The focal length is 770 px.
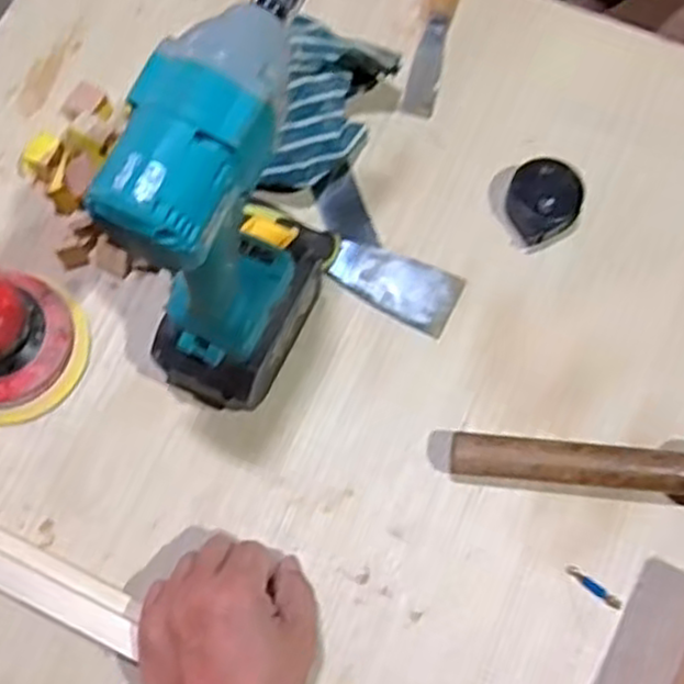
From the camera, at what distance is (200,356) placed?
1.610 feet

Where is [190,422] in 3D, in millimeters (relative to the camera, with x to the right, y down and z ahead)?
(-110, 60, 551)

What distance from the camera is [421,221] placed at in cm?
60.4

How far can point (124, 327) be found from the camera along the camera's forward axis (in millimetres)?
576

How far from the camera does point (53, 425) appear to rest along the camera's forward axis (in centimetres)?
54.5

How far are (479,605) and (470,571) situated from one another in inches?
0.91

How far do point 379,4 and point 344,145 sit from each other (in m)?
0.151

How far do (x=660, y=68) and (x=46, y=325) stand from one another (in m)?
0.521

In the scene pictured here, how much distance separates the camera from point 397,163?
2.047 ft

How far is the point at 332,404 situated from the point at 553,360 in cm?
16.6

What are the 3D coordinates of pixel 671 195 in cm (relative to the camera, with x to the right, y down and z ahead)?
(25.5, -10.9, 61.4)

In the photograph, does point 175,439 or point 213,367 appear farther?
point 175,439

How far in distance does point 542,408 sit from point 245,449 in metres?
0.216

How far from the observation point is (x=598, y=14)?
26.30 inches

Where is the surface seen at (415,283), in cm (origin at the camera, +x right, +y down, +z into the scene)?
(5.5, -4.0, 58.4)

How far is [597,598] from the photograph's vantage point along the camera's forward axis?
20.06 inches

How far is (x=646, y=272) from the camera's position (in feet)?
1.943

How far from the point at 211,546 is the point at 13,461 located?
169 mm

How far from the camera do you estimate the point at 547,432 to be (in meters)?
0.549
